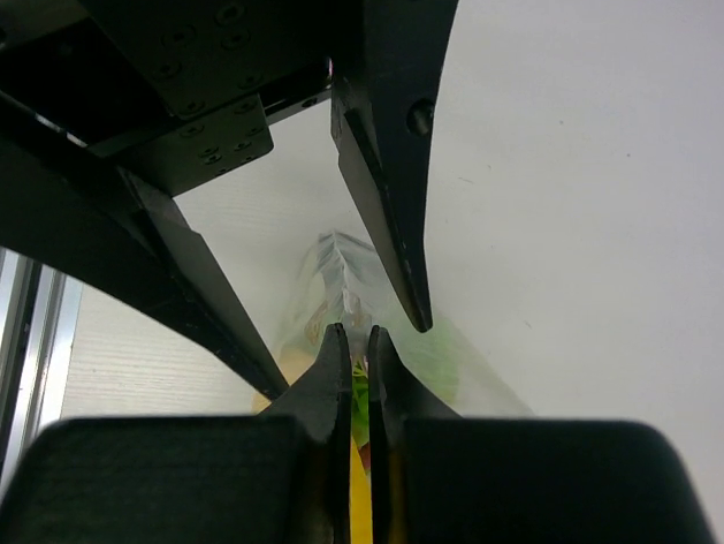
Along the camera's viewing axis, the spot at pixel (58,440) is 1.3in out.
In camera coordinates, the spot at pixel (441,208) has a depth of 16.9in.
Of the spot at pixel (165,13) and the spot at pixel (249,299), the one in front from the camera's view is the spot at pixel (165,13).
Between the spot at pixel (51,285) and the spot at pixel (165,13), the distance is 13.2in.
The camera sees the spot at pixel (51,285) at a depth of 13.3in.
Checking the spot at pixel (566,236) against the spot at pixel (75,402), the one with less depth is the spot at pixel (75,402).
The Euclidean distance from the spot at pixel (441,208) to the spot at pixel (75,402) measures 13.5in.
